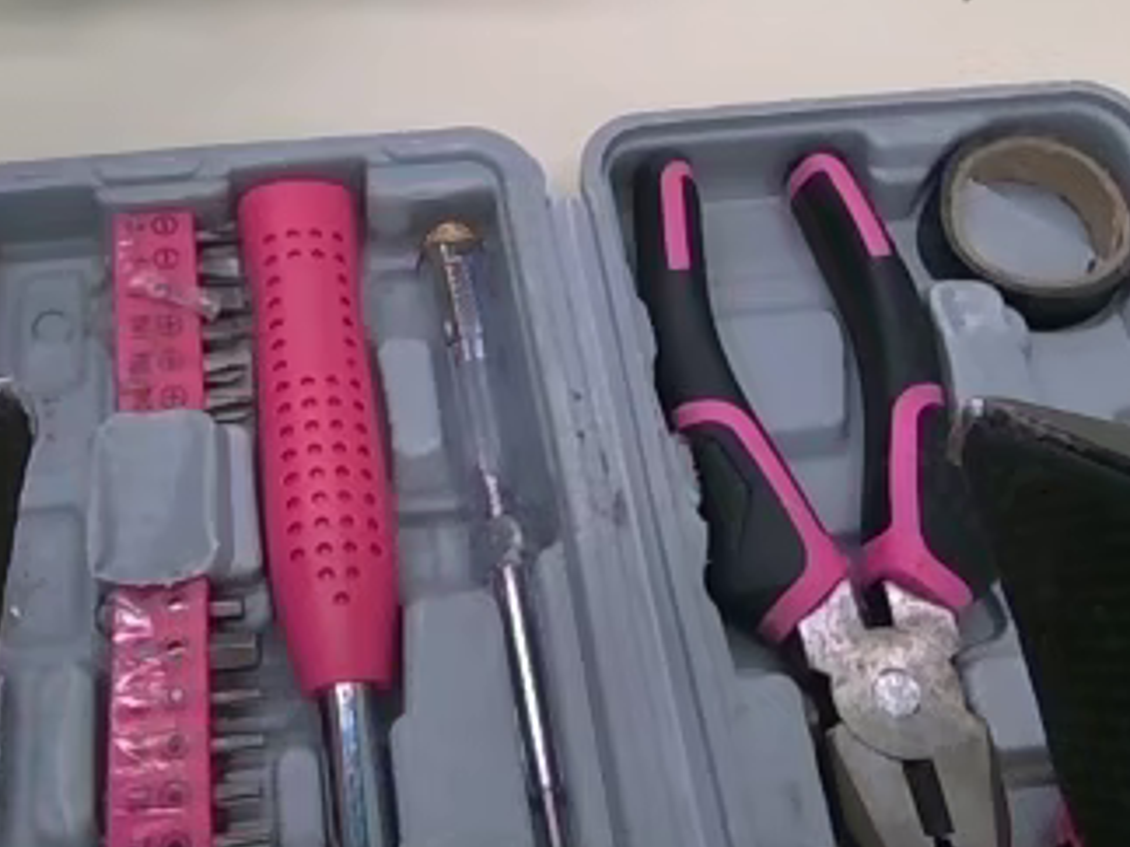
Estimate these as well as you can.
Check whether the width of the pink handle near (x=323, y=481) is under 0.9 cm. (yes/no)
No
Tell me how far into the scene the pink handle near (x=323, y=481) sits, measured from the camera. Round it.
0.24 m
